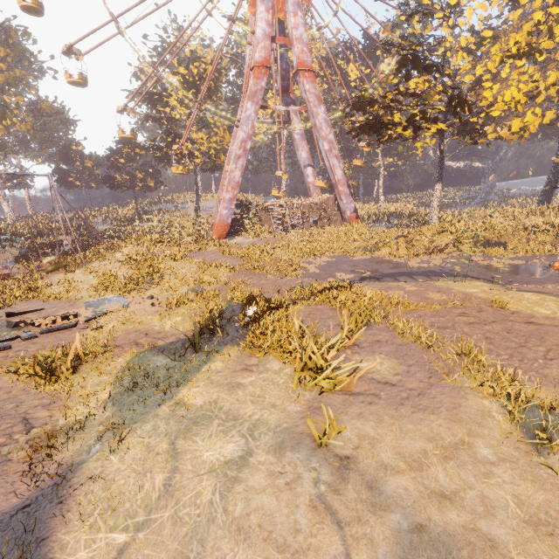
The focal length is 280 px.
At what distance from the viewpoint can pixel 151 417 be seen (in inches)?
203

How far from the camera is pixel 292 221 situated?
3158cm

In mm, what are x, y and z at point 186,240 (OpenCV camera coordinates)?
(-7899, -3301, 23734)

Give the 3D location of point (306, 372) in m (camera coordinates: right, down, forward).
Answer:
(0.56, 1.94, 5.83)

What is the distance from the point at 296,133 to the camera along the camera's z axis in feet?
111

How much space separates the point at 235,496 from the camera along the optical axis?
383 centimetres

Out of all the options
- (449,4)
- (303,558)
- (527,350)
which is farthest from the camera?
(449,4)

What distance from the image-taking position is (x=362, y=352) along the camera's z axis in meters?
7.12

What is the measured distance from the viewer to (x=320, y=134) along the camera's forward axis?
28031 mm

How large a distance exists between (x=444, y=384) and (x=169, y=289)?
34.4 ft

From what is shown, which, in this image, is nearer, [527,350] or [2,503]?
[2,503]

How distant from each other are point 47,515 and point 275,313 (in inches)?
255

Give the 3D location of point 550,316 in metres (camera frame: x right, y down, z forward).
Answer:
(8.38, 1.15, 8.63)

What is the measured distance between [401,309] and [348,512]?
7.09 m

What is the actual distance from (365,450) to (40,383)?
7.40 m

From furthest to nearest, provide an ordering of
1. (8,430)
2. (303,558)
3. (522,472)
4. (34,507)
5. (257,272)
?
(257,272), (8,430), (522,472), (34,507), (303,558)

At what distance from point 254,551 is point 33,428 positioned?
4.63 meters

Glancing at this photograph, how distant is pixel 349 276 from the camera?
1543cm

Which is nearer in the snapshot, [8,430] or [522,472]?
[522,472]

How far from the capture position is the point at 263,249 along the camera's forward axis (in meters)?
20.2

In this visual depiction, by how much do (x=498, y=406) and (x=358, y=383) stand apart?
2.53m

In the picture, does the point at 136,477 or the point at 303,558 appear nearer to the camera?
the point at 303,558

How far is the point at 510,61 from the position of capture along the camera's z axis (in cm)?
1488
